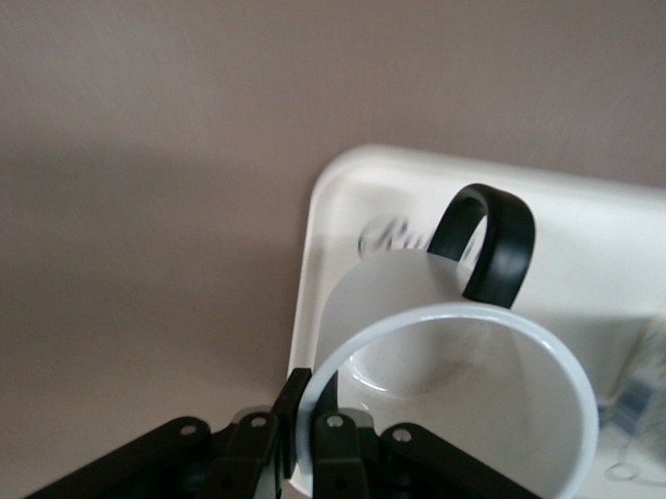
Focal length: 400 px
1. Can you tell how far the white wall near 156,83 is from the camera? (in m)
0.212
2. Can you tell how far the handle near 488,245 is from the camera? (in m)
0.116
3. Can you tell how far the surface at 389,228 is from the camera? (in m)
0.224
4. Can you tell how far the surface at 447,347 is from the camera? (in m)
0.195
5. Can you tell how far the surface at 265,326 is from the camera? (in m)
0.242
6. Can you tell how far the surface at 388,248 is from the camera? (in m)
0.226
